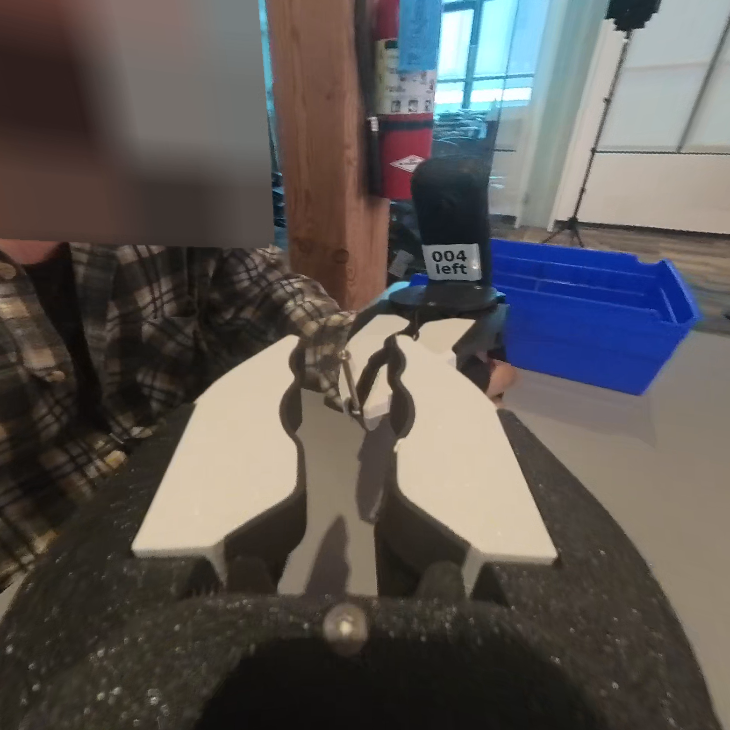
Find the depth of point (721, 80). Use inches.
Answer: about 140.3 inches
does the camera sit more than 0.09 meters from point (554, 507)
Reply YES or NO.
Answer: NO
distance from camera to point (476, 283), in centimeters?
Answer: about 27.4 centimeters
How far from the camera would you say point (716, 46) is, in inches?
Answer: about 137.4 inches
